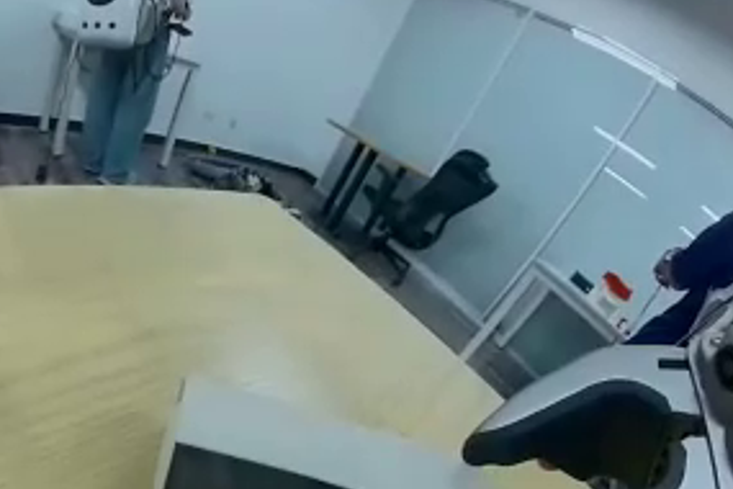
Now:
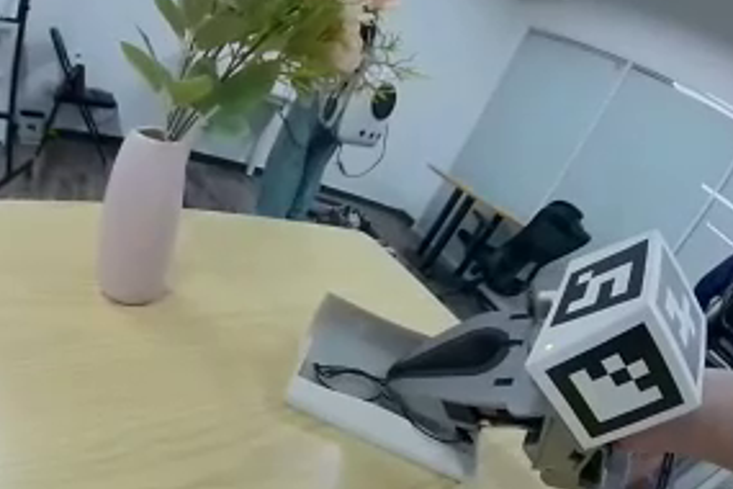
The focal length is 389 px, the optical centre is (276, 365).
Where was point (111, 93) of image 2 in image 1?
out of view
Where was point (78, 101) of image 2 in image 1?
out of view
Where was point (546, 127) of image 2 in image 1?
[447, 77]
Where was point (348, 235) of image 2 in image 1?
[244, 199]
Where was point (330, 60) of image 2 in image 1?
out of view
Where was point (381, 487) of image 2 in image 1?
out of view
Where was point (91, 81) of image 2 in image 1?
out of view
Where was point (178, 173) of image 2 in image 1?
out of view
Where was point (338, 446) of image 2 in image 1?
out of view
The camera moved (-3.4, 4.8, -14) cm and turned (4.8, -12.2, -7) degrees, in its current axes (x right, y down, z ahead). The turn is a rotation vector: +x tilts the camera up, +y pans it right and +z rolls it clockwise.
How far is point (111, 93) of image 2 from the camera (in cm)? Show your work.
Same point in image 1: out of view, so can't triangulate
Depth ≈ 228.0 cm
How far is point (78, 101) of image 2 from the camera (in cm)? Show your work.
Same point in image 1: out of view, so can't triangulate
Depth ≈ 205.5 cm
